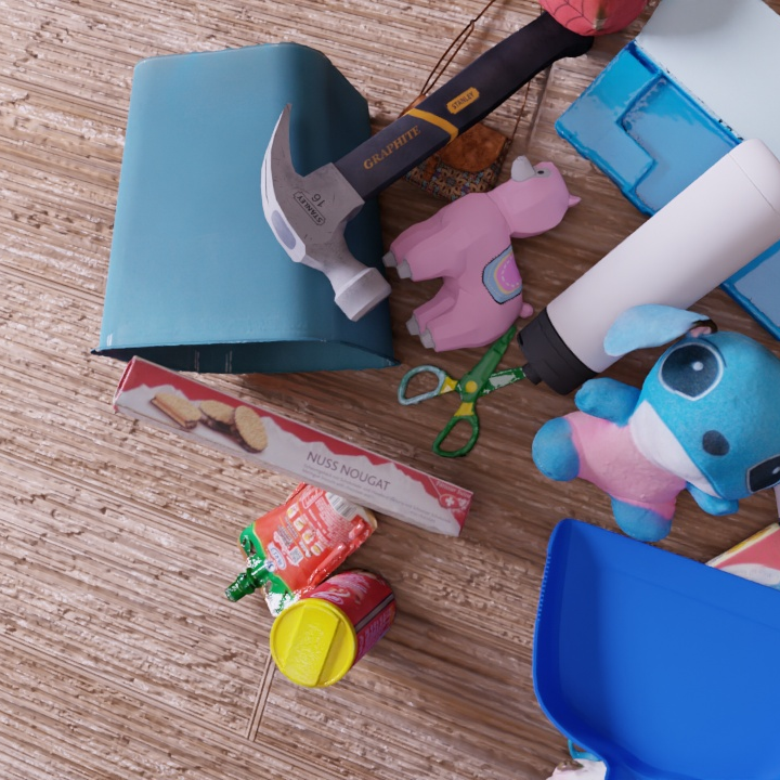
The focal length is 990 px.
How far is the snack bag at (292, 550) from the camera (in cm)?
84.3
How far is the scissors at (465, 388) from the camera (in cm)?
82.0
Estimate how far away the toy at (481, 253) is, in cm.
77.7
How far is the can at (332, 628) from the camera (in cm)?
79.3
